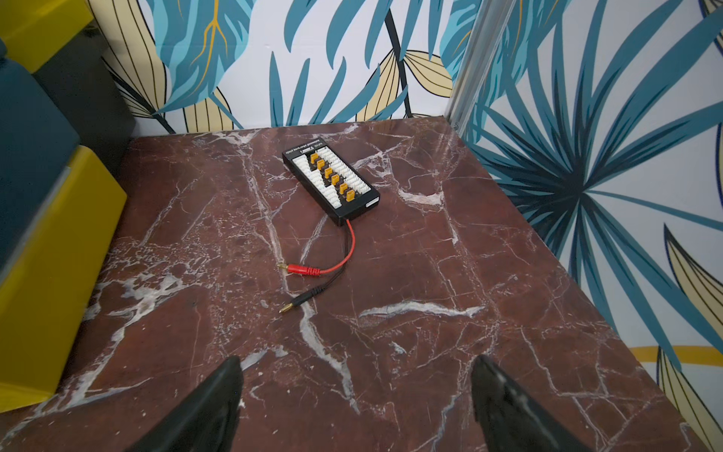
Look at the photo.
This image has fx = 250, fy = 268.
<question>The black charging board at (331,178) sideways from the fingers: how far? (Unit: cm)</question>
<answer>3.4 cm left</answer>
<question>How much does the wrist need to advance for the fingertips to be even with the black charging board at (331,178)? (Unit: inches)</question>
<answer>approximately 10.5 in</answer>
